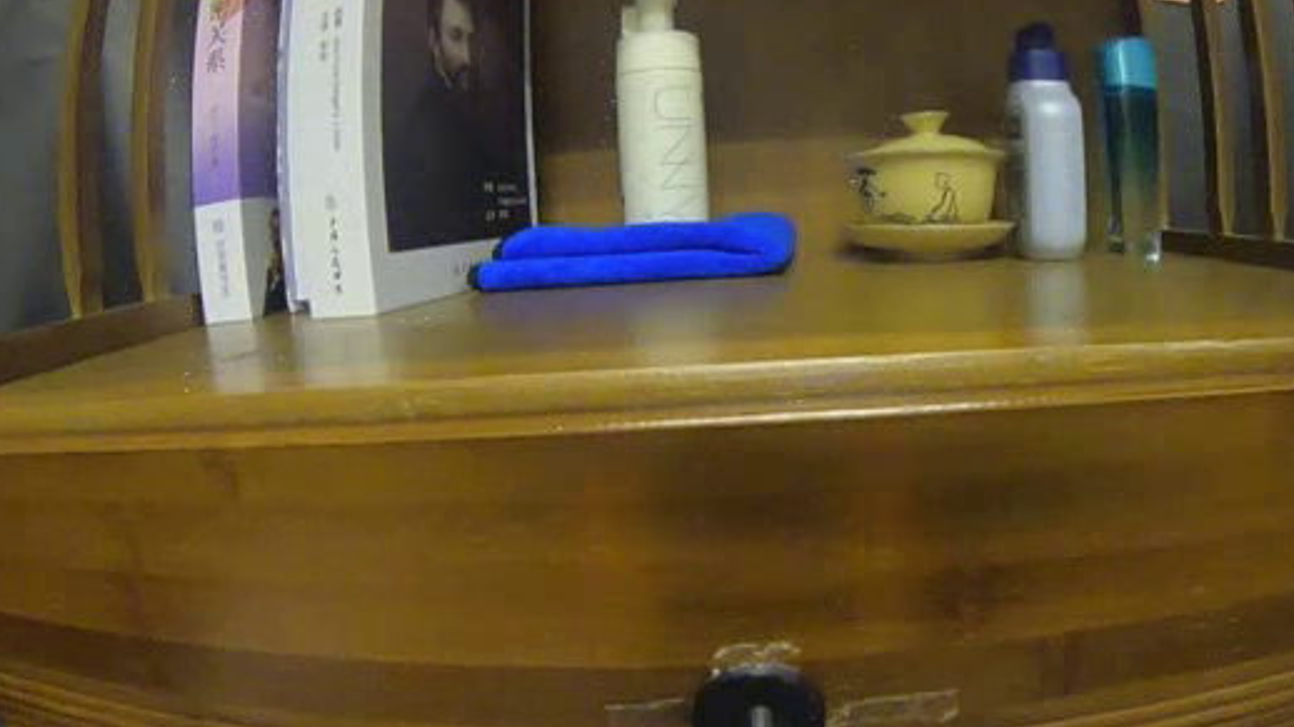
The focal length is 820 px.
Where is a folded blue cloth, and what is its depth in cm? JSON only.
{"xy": [638, 251], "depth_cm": 34.7}
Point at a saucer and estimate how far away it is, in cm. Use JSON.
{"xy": [930, 243], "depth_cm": 36.9}
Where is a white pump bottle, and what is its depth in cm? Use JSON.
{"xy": [660, 93], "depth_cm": 36.1}
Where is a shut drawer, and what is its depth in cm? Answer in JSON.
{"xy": [745, 593], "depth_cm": 16.1}
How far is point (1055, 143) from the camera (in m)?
0.35
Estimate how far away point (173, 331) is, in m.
0.30
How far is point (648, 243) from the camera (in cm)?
34.6
